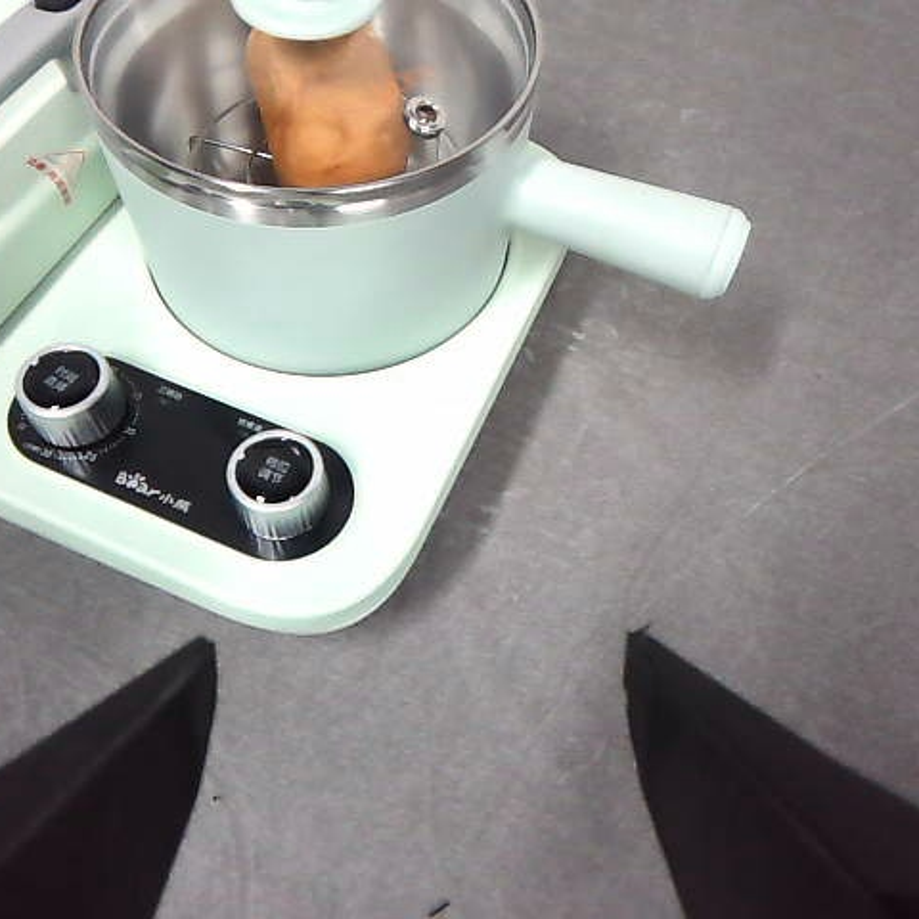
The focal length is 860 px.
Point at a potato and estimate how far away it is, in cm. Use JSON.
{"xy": [328, 113], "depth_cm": 29.7}
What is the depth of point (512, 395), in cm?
40.2
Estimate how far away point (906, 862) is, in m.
0.070
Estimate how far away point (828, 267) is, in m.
0.445
